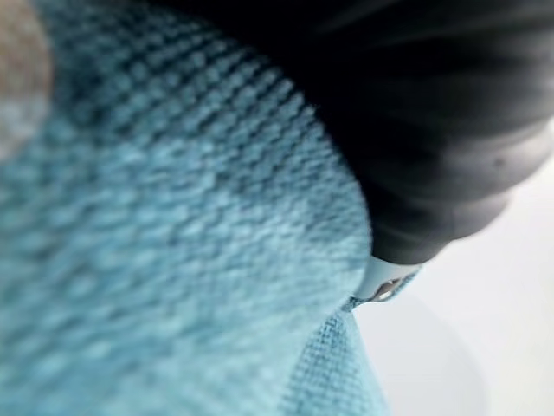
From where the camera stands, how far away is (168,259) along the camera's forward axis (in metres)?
0.045

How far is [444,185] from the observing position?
0.063m

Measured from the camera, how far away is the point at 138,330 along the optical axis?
4.2 centimetres

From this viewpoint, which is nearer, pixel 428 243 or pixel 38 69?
pixel 38 69

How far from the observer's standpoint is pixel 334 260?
0.065 meters

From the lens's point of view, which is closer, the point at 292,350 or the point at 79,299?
the point at 79,299

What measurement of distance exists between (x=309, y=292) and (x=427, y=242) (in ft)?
0.130

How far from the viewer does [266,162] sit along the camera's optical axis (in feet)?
0.184

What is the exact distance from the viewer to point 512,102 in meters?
0.049

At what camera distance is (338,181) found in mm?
65

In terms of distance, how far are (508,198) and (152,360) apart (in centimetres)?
9.0

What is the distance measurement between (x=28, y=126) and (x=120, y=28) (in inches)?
0.90

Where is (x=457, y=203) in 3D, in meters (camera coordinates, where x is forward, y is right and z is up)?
(0.068, 0.043, 0.005)

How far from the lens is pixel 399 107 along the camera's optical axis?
0.054 metres

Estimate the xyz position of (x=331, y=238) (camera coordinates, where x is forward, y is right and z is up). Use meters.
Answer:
(0.064, 0.012, -0.004)

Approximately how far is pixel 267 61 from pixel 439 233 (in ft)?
0.202

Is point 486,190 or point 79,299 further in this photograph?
point 486,190

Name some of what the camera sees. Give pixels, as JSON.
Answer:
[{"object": "blue weave", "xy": [173, 243]}]
